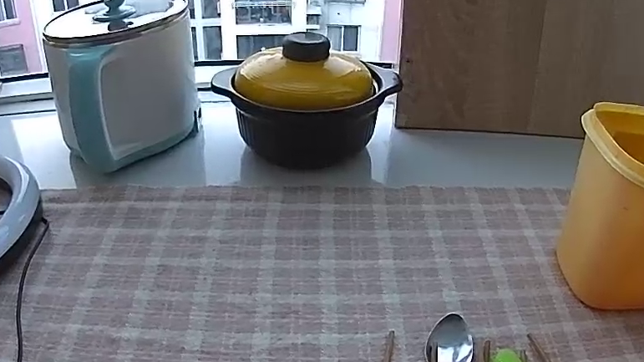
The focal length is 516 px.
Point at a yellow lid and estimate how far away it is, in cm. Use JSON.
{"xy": [307, 98], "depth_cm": 48.5}
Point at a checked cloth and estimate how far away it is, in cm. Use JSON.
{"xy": [218, 301], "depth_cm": 38.9}
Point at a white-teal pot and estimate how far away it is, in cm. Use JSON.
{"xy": [126, 77], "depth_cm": 47.0}
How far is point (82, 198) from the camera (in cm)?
48.8
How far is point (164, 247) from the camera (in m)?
0.435
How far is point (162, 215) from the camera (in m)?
0.469
